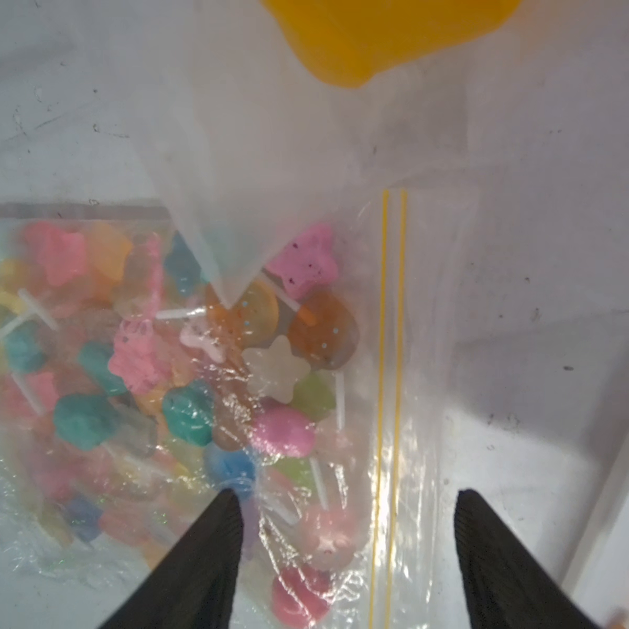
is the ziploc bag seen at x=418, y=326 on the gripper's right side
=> yes
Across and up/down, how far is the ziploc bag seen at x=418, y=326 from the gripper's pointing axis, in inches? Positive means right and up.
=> [0.8, 1.2]
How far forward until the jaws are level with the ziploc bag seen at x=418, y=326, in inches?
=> 1.5
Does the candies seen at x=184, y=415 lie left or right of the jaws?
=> left
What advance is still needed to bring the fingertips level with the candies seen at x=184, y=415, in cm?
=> 3.6
